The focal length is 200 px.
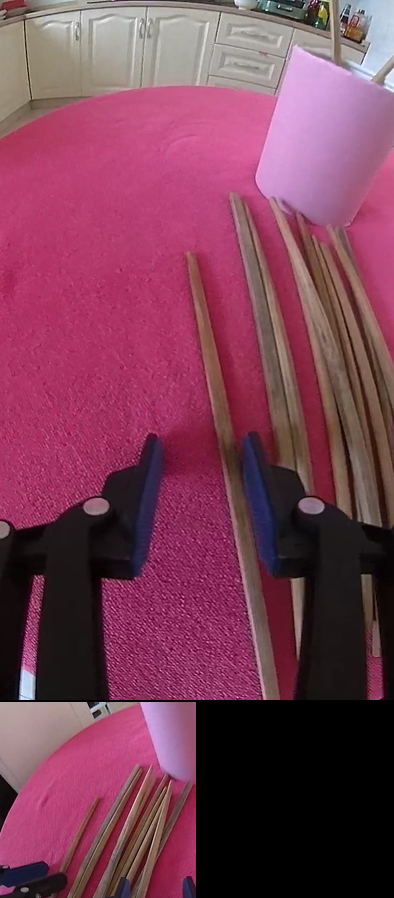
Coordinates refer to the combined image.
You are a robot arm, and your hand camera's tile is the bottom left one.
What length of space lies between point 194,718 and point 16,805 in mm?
308

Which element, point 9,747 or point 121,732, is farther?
point 9,747

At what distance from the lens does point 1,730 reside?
0.396 m

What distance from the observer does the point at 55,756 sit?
38.8cm

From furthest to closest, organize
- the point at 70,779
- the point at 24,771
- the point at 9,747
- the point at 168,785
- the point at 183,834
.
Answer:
1. the point at 24,771
2. the point at 9,747
3. the point at 70,779
4. the point at 168,785
5. the point at 183,834

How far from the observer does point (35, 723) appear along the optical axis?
0.446 metres

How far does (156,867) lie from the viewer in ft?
0.489

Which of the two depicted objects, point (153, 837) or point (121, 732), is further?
point (121, 732)

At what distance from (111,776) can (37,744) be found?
0.294m

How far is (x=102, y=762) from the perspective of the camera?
0.291 m

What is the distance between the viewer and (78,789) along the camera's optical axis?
272 millimetres

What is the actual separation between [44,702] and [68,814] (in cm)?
34.3

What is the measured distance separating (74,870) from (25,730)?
1.240 feet

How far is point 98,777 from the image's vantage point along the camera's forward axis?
269 millimetres

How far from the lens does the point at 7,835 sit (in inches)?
11.53

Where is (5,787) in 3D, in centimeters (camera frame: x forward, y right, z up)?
(54.4, -28.2, 4.5)

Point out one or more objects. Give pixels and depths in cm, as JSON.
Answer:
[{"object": "pink cup", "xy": [183, 729], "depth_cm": 15.1}]

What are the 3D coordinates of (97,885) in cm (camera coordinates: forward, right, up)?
(16.5, -0.3, -7.5)
